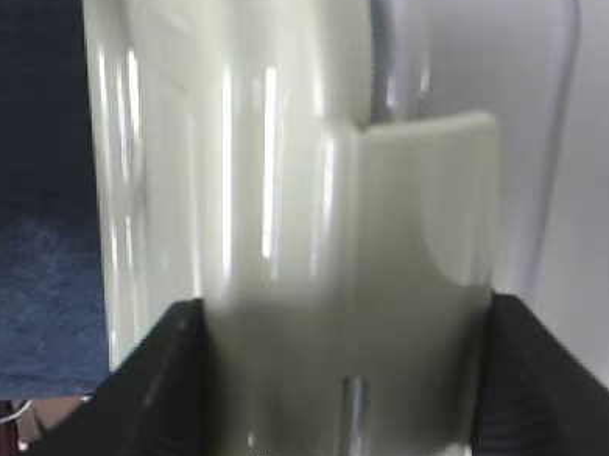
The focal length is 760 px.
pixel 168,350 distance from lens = 98 mm
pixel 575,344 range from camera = 143 mm
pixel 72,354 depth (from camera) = 233 mm
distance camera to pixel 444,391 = 105 mm
